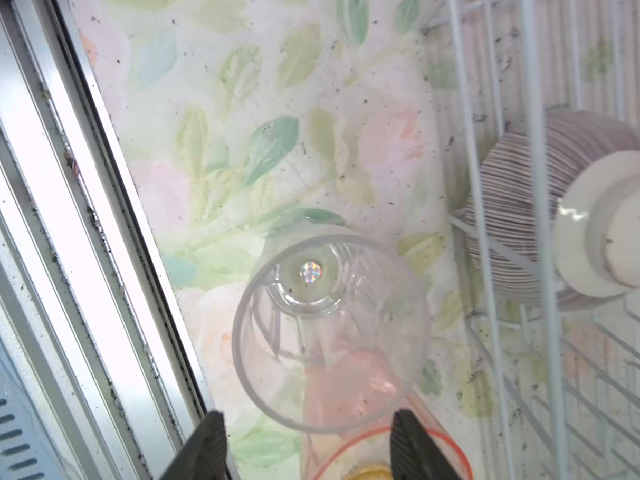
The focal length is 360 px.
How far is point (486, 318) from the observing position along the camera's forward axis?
10.24 inches

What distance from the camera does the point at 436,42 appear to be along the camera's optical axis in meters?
0.21

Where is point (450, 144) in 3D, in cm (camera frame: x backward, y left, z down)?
(-23.0, -8.4, -5.8)

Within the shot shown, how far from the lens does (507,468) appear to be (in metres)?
0.29

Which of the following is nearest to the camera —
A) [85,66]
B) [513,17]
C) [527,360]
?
[85,66]

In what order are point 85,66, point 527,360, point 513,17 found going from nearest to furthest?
point 85,66, point 513,17, point 527,360

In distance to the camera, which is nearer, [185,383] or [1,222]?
[1,222]

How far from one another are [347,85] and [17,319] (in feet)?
0.79

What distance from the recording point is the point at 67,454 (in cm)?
23.3

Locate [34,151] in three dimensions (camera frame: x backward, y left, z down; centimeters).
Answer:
(-19.3, 16.2, -4.7)

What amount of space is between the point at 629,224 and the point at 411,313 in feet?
0.42

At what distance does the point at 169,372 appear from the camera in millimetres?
235

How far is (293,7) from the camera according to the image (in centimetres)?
19.7

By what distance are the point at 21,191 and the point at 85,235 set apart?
0.136 feet

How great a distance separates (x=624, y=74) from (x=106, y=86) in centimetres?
32.6

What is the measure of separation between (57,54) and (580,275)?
0.29m

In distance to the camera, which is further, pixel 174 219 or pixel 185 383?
pixel 185 383

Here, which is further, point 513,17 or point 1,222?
point 513,17

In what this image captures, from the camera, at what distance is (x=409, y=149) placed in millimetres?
226

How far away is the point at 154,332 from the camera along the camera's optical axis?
22.7 cm

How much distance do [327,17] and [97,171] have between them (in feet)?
0.52

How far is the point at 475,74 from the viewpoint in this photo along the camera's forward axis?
22.3cm

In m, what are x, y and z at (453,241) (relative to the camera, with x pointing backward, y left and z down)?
(-0.246, -0.091, 0.001)
